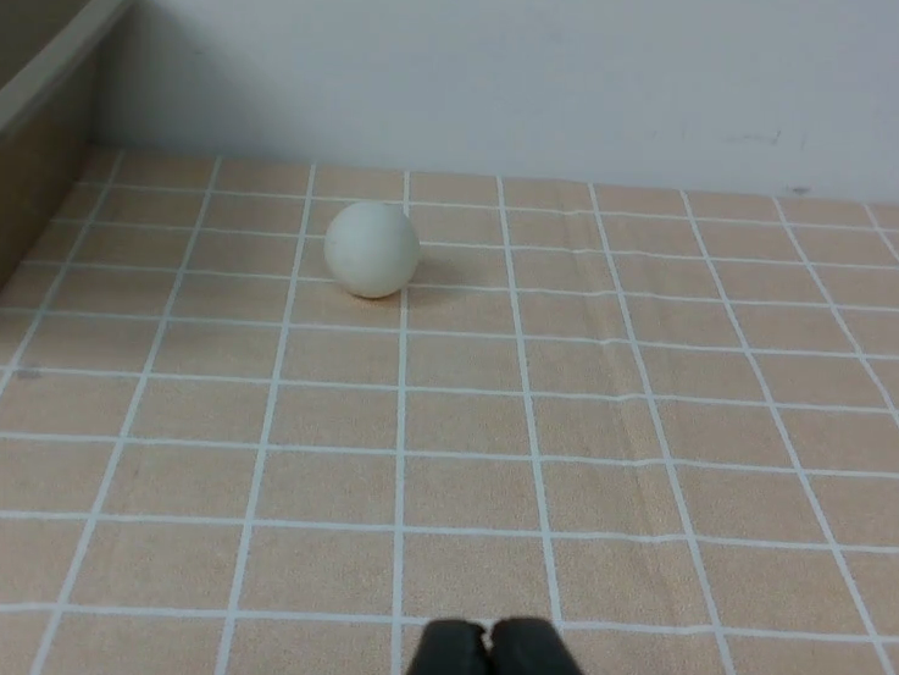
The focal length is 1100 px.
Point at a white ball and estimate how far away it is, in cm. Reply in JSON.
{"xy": [371, 239], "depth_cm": 45.0}
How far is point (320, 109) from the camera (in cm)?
56.6
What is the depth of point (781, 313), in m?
0.49
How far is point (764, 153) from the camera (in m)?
0.58
